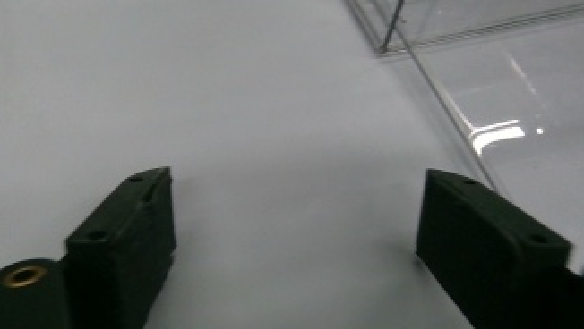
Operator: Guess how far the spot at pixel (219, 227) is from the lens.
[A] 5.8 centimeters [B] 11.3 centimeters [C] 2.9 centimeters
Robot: B
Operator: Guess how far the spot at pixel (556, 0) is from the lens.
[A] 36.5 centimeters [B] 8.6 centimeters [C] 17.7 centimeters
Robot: C
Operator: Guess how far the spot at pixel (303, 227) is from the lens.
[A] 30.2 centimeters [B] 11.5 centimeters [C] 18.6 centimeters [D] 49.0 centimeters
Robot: B
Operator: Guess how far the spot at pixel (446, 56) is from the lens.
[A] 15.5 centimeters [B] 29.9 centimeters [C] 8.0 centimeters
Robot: A
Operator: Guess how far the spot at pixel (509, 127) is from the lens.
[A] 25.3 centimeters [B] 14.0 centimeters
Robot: B
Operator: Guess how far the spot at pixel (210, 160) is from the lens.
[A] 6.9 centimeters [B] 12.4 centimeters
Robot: B
